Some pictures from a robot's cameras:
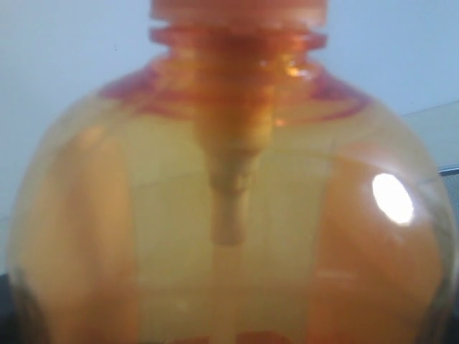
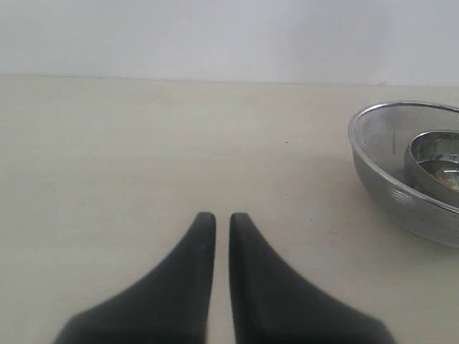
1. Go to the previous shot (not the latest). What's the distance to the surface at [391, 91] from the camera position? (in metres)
around 0.483 meters
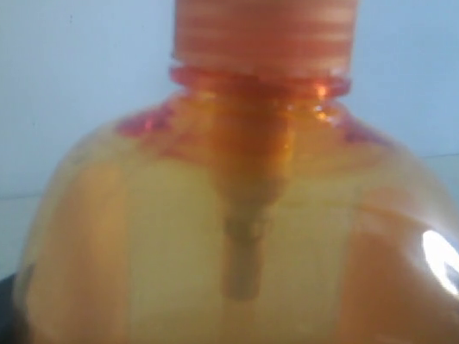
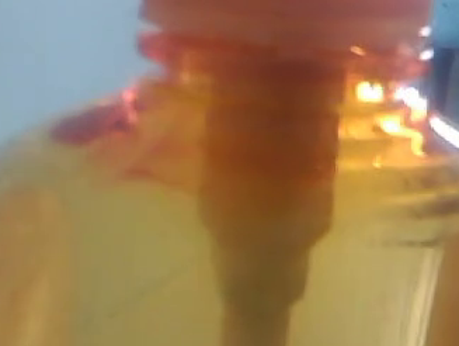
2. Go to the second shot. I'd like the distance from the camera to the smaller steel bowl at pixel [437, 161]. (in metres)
around 0.405 meters
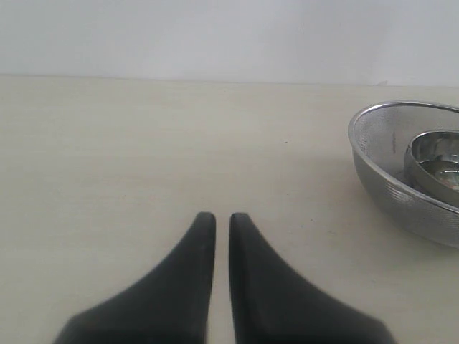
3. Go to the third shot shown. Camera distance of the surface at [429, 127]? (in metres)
around 0.525 meters
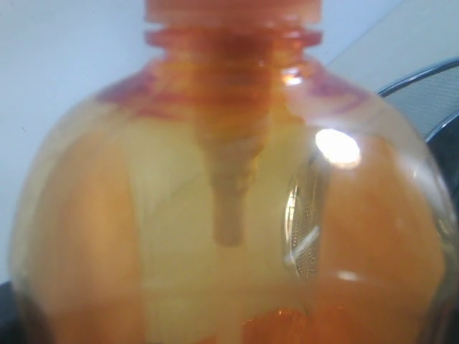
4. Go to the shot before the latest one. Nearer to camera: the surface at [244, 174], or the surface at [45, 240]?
the surface at [45, 240]
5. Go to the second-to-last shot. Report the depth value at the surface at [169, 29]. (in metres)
around 0.629 meters
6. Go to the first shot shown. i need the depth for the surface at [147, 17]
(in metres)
around 0.386 meters
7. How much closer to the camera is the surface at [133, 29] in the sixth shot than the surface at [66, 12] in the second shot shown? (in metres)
0.219 meters
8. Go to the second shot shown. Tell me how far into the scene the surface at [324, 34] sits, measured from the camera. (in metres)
around 0.636 meters
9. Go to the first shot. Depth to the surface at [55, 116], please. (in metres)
around 0.418 meters
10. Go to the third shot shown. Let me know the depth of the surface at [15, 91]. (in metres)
around 0.403 meters
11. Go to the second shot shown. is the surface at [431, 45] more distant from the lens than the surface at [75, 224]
yep
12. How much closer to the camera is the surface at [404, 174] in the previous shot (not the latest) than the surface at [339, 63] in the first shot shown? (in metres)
0.077 meters
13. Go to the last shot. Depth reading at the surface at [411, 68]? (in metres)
around 0.387 meters
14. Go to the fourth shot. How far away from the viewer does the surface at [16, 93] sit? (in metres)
around 0.531 meters
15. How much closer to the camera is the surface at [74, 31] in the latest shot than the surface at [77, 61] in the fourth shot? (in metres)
0.210 meters
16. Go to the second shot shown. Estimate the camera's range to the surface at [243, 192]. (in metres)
around 0.402 meters
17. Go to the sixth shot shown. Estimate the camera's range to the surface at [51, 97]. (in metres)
around 0.384 meters
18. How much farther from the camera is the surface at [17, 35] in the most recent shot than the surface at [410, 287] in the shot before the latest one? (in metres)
0.048 meters
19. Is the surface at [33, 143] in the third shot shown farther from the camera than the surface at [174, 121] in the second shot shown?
nope
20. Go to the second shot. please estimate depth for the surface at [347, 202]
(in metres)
around 0.393 meters
